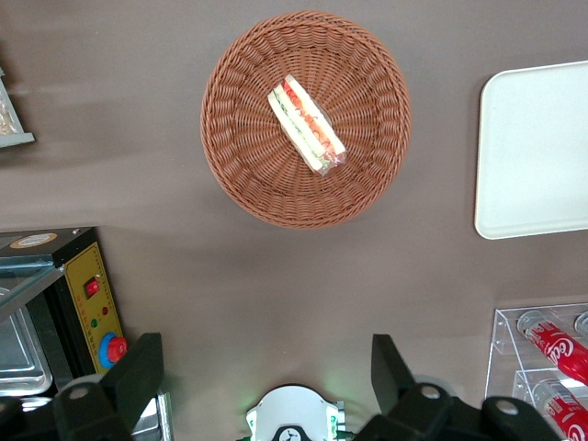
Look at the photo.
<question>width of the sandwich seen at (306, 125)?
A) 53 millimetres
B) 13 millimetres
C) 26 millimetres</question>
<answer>A</answer>
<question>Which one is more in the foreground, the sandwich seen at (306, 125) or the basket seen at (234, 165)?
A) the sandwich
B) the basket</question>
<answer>A</answer>
